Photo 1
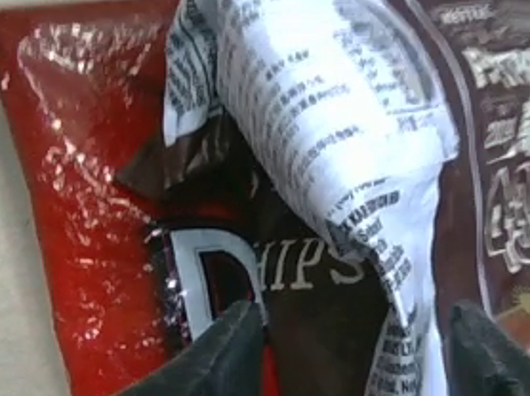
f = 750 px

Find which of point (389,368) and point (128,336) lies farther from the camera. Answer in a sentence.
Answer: Point (128,336) is farther.
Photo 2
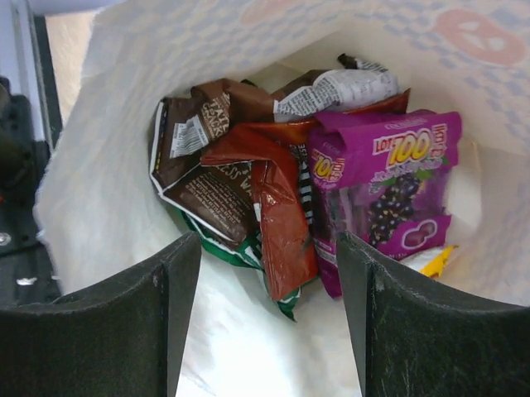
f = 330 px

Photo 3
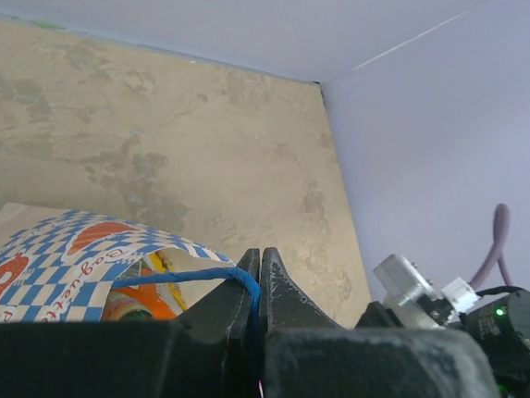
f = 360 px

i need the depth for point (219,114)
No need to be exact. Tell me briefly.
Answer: 68 centimetres.
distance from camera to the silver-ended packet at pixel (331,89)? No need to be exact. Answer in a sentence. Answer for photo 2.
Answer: It's roughly 28 centimetres from the lens.
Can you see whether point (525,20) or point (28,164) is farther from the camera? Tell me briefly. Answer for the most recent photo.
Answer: Point (525,20).
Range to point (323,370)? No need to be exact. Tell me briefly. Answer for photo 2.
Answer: Depth: 27 centimetres.
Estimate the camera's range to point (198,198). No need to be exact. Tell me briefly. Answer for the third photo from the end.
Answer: Depth: 19 centimetres.
